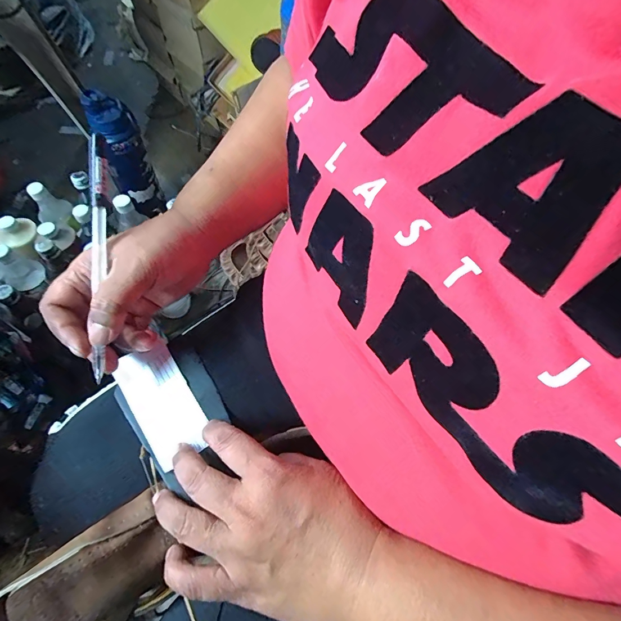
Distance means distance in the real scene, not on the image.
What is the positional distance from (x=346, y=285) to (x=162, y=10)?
114.0 cm

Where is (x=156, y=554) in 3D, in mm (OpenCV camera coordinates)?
(-103, 163, 246)

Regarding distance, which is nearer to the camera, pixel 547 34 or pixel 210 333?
pixel 547 34

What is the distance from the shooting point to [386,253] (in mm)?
145

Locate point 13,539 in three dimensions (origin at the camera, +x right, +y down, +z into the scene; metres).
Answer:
(-0.454, 0.350, 0.560)

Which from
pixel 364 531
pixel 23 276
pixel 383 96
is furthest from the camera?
pixel 23 276

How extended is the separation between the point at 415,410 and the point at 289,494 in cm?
10.0

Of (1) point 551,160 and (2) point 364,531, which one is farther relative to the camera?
(2) point 364,531

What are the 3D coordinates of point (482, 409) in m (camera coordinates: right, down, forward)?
(0.060, 0.034, 0.128)

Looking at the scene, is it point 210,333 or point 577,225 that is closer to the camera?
point 577,225

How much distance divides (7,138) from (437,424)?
4.496 feet

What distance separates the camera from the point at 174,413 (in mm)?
280

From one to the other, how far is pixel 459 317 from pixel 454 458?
6.8 centimetres

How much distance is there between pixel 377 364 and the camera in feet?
0.563

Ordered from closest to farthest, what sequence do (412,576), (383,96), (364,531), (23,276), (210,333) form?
(383,96) < (412,576) < (364,531) < (210,333) < (23,276)

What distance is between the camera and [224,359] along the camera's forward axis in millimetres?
320

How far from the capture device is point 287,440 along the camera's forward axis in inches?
10.81

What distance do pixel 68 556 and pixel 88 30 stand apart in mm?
1704

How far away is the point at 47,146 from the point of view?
1.041 metres

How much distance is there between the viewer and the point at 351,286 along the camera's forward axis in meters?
0.174

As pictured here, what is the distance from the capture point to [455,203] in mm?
131

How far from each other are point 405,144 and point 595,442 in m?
0.116

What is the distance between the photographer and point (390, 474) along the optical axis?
22.6cm
